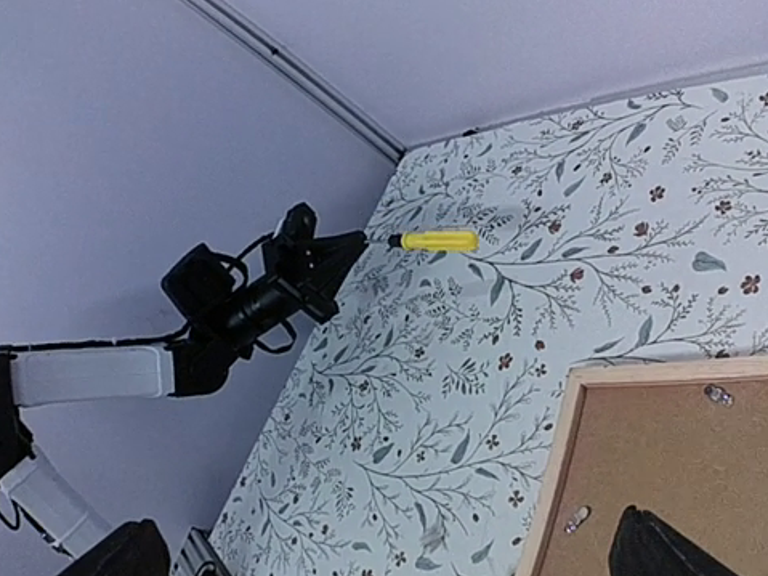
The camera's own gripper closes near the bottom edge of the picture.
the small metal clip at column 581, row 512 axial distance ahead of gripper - 17.8 centimeters
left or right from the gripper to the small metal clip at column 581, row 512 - right
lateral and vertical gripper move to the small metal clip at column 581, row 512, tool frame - right by 14.2 centimeters, down by 21.0 centimeters
